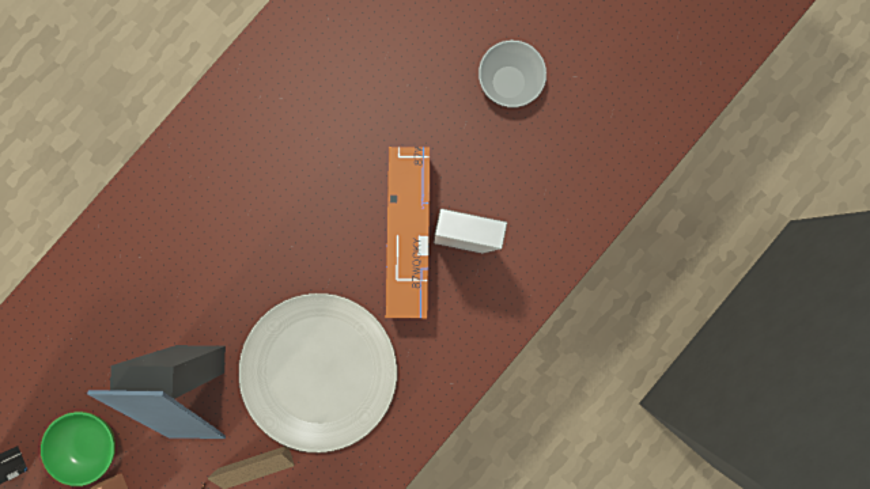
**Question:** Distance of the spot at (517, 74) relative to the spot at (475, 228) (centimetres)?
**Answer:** About 38cm.

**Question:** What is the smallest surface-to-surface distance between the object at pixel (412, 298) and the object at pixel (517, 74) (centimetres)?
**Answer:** About 13cm.

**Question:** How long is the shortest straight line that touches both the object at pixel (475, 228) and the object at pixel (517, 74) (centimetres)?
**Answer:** About 20cm.

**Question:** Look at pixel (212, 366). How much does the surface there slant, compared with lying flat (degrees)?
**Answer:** About 90°.

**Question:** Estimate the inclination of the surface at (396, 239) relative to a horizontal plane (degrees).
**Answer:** About 0°.

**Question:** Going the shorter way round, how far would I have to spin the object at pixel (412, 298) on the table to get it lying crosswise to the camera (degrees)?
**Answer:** About 89°.

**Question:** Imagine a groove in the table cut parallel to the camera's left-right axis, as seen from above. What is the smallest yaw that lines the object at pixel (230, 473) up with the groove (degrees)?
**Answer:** About 18°.

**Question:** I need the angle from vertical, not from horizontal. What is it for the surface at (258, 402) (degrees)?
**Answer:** About 64°.

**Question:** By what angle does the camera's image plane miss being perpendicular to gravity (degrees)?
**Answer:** About 2°.

